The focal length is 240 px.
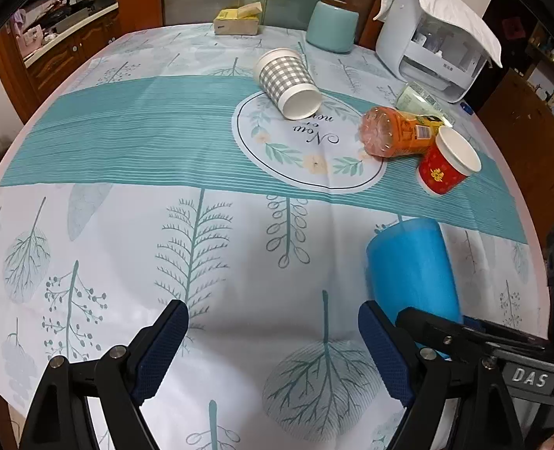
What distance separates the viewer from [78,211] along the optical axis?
0.181 m

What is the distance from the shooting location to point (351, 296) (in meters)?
0.189

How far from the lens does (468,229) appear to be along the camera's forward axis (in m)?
0.256

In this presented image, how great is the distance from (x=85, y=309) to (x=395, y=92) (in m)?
0.587

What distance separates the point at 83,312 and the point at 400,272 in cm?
24.9

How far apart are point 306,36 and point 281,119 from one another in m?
0.367

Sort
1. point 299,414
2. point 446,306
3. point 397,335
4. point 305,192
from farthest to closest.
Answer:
point 305,192 → point 299,414 → point 446,306 → point 397,335

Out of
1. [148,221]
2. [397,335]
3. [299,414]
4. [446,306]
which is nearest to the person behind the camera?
[397,335]

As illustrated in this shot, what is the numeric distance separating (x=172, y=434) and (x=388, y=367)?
6.41 inches

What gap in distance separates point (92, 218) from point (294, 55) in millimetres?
301

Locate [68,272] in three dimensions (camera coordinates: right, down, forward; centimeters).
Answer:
(-19.0, 4.0, 15.3)

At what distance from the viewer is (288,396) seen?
0.474 feet

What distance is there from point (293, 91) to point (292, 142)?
0.060 meters

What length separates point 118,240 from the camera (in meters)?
0.177

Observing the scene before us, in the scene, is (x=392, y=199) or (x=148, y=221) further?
(x=392, y=199)

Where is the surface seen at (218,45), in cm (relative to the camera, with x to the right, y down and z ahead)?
(-11.5, -37.5, 38.3)

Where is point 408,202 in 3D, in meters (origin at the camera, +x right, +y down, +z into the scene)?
(0.154, -0.028, 0.251)

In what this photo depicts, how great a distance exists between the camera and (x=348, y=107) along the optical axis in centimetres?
32.2

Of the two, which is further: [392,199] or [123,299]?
[392,199]

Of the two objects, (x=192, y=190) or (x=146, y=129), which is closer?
(x=192, y=190)

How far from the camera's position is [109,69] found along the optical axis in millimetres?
316

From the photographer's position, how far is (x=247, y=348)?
6.20 inches

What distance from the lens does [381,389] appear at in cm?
15.3
